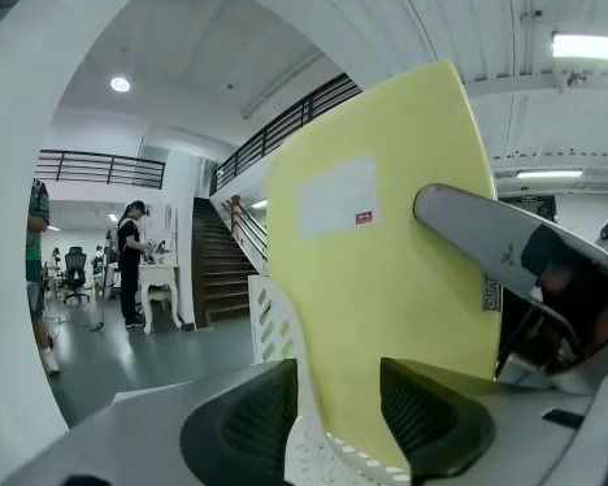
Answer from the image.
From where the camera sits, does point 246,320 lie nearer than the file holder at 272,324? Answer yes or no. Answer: No.
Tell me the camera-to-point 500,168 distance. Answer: 2.33 meters.
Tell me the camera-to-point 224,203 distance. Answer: 5.15 meters.
